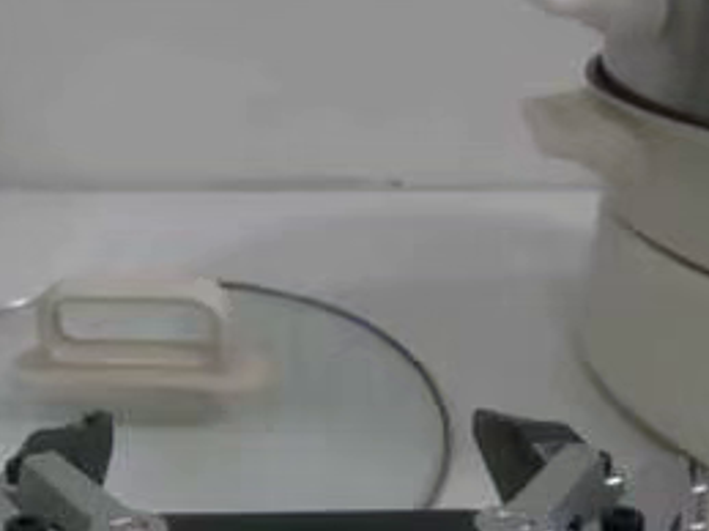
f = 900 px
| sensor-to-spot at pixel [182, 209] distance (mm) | 685 |
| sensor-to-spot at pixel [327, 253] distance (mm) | 610 |
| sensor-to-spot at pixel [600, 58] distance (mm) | 449 |
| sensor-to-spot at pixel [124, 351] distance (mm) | 408 |
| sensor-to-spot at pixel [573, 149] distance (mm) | 406 |
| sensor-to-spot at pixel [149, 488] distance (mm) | 373 |
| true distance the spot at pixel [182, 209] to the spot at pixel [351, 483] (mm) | 354 |
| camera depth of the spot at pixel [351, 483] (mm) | 385 |
